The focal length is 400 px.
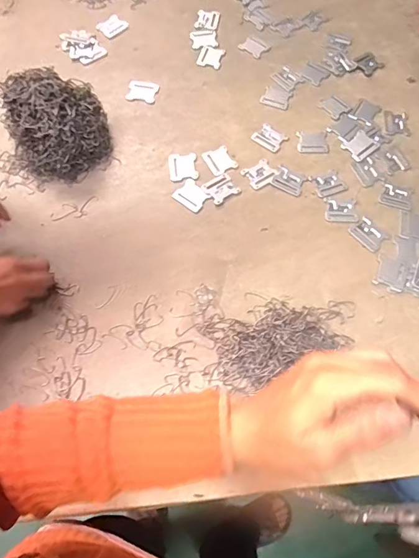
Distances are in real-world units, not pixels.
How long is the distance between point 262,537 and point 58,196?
104.5 cm

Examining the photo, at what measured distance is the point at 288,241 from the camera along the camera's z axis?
0.61 meters

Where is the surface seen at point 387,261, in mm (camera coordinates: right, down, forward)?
(264, -26, 594)

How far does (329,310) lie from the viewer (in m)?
0.56

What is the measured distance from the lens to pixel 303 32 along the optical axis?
2.658 ft

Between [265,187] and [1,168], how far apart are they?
0.45 m

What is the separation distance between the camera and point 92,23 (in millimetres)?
841

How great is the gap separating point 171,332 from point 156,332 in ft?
0.07

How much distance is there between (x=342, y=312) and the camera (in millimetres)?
563

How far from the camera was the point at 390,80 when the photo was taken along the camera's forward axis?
749mm

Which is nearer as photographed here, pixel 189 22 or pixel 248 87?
pixel 248 87

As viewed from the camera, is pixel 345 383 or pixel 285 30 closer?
pixel 345 383

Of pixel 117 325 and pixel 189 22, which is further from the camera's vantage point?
pixel 189 22

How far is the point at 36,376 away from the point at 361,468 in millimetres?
426

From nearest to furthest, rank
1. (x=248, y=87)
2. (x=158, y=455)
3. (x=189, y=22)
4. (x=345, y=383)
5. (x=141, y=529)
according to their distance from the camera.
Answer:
(x=345, y=383) < (x=158, y=455) < (x=248, y=87) < (x=189, y=22) < (x=141, y=529)

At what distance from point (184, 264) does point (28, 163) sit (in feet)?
1.03

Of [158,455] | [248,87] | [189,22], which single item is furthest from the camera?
[189,22]

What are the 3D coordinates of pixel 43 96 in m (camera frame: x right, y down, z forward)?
(-0.247, -0.272, 0.597)

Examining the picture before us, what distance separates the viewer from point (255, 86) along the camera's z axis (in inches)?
29.36

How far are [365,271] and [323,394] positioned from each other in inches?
15.61

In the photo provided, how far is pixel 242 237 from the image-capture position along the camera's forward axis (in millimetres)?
614

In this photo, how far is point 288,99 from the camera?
73.2cm

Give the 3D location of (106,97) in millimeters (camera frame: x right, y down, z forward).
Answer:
(-187, -330, 729)
